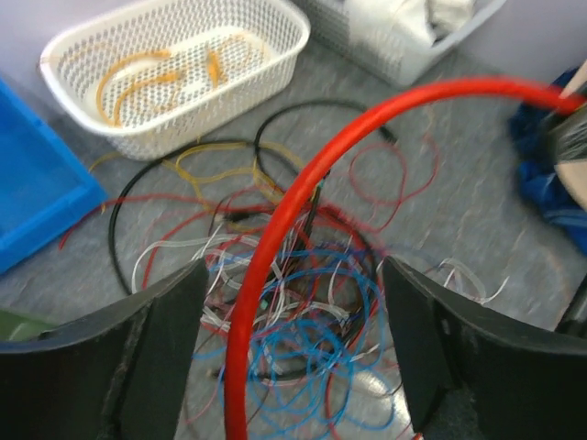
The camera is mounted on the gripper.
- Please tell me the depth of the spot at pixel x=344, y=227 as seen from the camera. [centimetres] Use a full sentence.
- Looking through the camera, the spot at pixel x=344, y=227 is about 45.4 cm away.
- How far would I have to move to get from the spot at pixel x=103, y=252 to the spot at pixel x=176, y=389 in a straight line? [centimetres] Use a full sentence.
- Measured point to point, the spot at pixel x=103, y=252 and the spot at pixel x=176, y=389 are 38.9 cm apart.
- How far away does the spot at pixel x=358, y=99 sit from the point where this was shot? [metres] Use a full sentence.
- The distance between the lens and the spot at pixel x=358, y=99 is 0.583 m.
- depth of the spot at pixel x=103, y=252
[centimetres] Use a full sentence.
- The spot at pixel x=103, y=252 sits 44.0 cm from the camera.
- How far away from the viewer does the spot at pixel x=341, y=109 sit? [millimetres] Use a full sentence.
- Seen from the camera, the spot at pixel x=341, y=109 lies at a depth of 571 mm.
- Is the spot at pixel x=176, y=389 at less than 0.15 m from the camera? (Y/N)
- Y.
